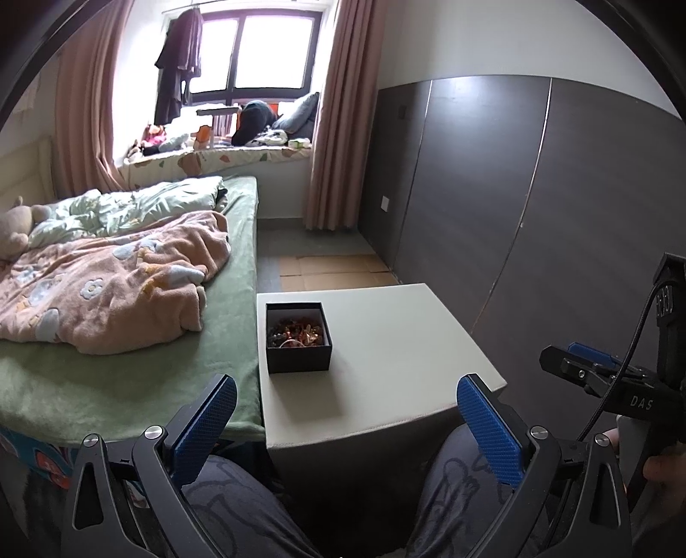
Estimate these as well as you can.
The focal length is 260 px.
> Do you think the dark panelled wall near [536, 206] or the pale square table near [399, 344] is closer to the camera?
The pale square table is closer.
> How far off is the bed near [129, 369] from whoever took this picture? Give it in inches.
Maybe 13.6 in.
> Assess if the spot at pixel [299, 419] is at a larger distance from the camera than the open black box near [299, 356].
nope
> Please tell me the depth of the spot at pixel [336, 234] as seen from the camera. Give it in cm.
That's 203.9 cm.
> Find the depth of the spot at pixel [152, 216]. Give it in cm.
Somewhere near 76.9 cm.
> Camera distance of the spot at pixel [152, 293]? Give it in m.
I'd say 0.390 m.
